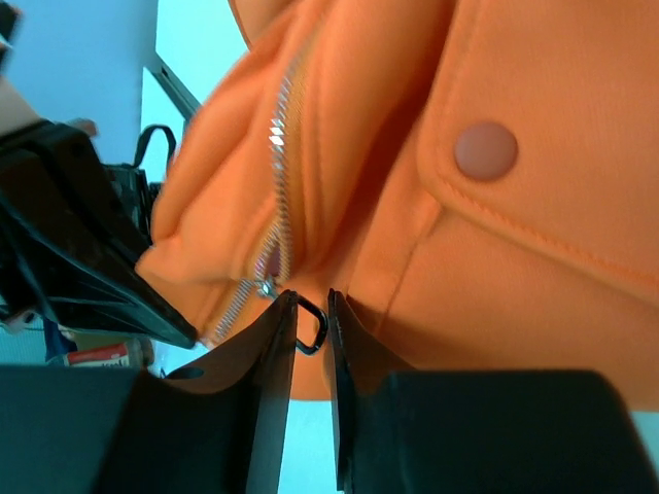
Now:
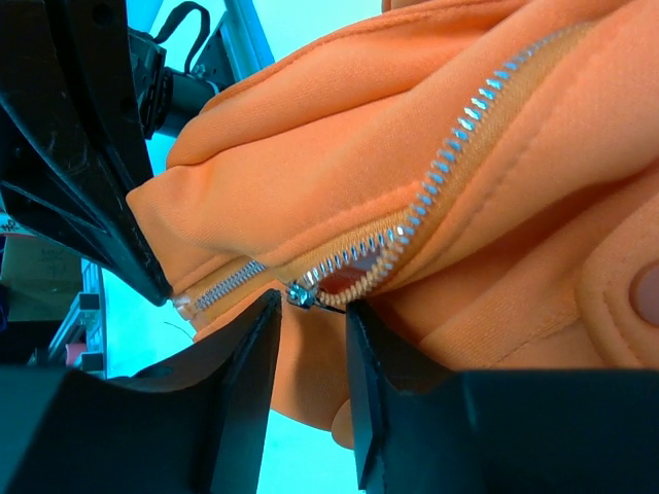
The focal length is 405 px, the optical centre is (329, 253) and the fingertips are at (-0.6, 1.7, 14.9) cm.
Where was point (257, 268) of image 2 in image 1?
[246, 285]
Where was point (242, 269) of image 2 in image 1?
[237, 290]
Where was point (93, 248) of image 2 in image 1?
[127, 325]
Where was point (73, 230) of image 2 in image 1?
[110, 318]
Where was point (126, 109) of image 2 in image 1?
[115, 208]
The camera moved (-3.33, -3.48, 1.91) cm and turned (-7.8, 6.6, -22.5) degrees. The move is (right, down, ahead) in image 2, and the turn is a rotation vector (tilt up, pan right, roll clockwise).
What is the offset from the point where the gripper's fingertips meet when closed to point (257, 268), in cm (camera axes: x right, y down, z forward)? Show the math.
Match in image 1: (246, 285)
Lens distortion: small
With the camera's turn undone = (246, 285) rotated by (7.8, -6.6, 22.5) degrees = (201, 187)
Disparity in y = 187 - 268 = -81 px
Pixels from centre = 187 - 253 = -66 px
Depth = (focal length * move down - pixels from centre * move ahead) / disparity = (405 * (-3.48) - (-66) * 1.91) / (-81) = (-1409.4 - (-126.06)) / (-81) = -1283.34 / (-81) = 15.8 cm
Right of the camera = (x - centre x) * depth / focal length = (257 - 329) * 15.8 / 405 = -2.8 cm
Down from the camera = (y - centre y) * depth / focal length = (268 - 253) * 15.8 / 405 = 0.6 cm
Offset = (right, down, depth) - fingertips = (-2.8, 0.6, 15.8) - (-0.6, 1.7, 14.9) = (-2.2, -1.1, 0.9) cm
Is that point where the fingertips would close? maybe
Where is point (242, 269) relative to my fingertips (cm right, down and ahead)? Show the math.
Match in image 1: (237, 290)
Lens distortion: small
With the camera's turn undone = (237, 290) rotated by (7.8, -6.6, 22.5) degrees = (191, 188)
Disparity in y = 188 - 269 = -81 px
Pixels from centre = 188 - 253 = -65 px
Depth = (focal length * move down - pixels from centre * move ahead) / disparity = (405 * (-3.48) - (-65) * 1.91) / (-81) = (-1409.4 - (-124.15)) / (-81) = -1285.25 / (-81) = 15.9 cm
Right of the camera = (x - centre x) * depth / focal length = (242 - 329) * 15.9 / 405 = -3.4 cm
Down from the camera = (y - centre y) * depth / focal length = (269 - 253) * 15.9 / 405 = 0.6 cm
Offset = (right, down, depth) - fingertips = (-3.4, 0.6, 15.9) - (-0.6, 1.7, 14.9) = (-2.8, -1.1, 1.0) cm
Is that point where the fingertips would close? maybe
